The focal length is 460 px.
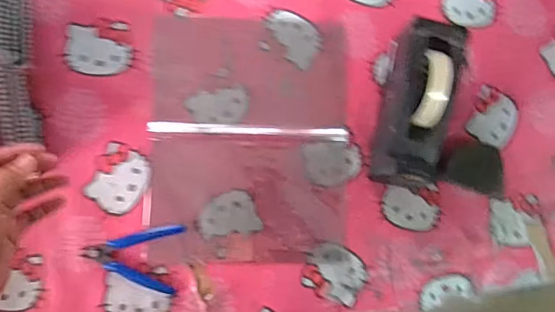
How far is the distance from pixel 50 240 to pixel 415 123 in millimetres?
465

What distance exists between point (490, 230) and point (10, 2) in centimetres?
67.6

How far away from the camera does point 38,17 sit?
0.60 metres

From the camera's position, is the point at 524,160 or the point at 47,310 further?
the point at 524,160

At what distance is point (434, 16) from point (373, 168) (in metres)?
0.24

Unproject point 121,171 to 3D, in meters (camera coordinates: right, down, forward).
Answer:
(-0.196, 0.019, 0.601)

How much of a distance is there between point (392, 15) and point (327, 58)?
0.11 metres

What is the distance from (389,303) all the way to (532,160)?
11.32 inches

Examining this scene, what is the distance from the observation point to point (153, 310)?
591 millimetres

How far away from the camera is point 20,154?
1.343 feet

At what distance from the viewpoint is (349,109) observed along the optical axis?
0.62 meters

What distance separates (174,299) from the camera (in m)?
0.59

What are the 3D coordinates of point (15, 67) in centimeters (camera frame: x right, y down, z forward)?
(-31.1, -10.6, 57.3)

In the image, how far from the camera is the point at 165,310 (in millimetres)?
591

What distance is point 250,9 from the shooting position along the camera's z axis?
2.040 ft

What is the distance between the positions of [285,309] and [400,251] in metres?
0.17

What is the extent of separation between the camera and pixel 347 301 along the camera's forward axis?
1.984ft

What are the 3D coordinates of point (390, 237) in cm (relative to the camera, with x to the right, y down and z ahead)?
(15.3, 10.9, 61.6)

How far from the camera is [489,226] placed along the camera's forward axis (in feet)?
2.04
